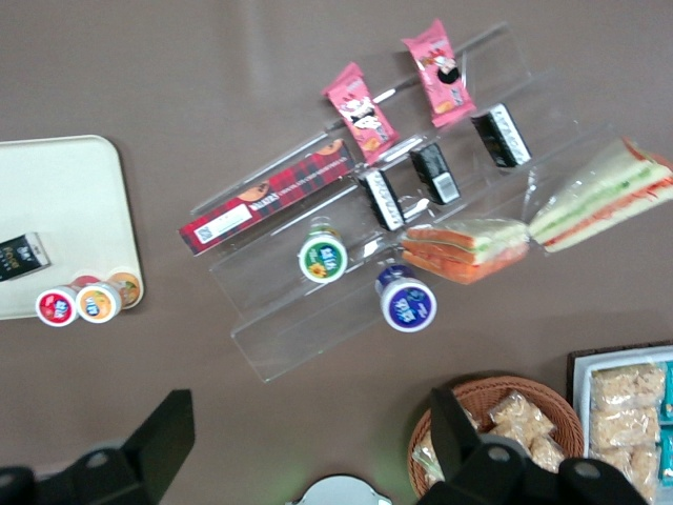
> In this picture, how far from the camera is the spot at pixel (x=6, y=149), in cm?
58.5 centimetres, roughly.
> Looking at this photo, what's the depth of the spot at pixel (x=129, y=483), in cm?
Its depth is about 8.3 centimetres.
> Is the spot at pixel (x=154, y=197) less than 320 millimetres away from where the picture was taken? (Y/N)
N.
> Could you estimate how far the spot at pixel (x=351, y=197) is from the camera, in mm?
Depth: 597 millimetres.
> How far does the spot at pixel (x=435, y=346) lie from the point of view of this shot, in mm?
The camera is 677 millimetres from the spot at pixel (x=435, y=346).
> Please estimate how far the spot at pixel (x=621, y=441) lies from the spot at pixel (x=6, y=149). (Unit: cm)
105.0 centimetres or so.
